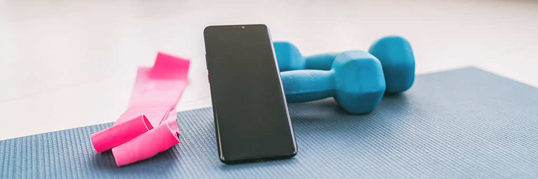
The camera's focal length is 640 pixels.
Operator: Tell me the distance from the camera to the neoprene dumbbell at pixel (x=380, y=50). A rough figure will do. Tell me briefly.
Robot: Depth: 0.81 meters.
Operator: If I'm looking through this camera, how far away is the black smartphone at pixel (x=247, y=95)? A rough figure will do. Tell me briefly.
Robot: That's 0.69 meters.
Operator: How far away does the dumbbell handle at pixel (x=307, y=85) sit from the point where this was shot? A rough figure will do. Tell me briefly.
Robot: 0.76 meters or so.
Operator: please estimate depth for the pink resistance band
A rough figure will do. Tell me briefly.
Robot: Maybe 0.77 meters.
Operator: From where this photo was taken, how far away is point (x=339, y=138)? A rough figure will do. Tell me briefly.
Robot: Estimated at 0.72 meters.
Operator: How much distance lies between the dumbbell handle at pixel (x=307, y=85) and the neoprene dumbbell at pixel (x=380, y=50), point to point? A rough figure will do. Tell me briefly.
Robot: Straight line: 0.12 meters.
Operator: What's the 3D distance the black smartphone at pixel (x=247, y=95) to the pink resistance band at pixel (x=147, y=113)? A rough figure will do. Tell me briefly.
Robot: ~0.14 meters
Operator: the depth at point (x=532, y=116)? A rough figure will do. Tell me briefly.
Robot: About 0.78 meters.
